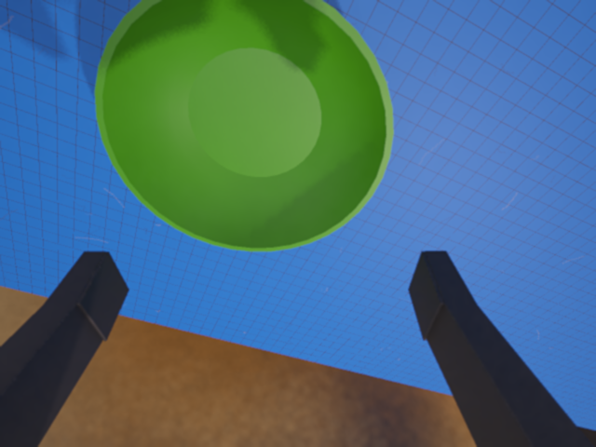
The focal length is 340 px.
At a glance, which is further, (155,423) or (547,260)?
(155,423)

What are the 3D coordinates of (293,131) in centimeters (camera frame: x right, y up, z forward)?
(-0.2, 4.8, 18.0)

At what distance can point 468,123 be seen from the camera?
180mm

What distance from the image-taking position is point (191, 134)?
181 mm

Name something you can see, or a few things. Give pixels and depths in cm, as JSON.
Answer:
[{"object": "bowl", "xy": [245, 118], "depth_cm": 17.5}]

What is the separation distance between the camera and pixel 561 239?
23.1 centimetres

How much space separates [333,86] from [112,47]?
91 mm

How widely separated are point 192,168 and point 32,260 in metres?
0.162

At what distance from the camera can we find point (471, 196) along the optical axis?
20.9 cm

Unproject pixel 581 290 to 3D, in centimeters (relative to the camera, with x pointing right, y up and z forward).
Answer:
(21.8, -5.1, 26.3)

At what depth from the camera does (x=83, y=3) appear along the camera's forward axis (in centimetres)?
14.8

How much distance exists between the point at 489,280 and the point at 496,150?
0.373ft

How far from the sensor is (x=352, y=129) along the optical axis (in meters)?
0.166

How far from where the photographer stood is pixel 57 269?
25.7 centimetres

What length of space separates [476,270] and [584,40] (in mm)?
152

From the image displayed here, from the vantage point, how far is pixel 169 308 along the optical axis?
0.938 ft

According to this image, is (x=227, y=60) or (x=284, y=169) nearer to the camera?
(x=227, y=60)

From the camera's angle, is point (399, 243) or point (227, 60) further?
point (399, 243)
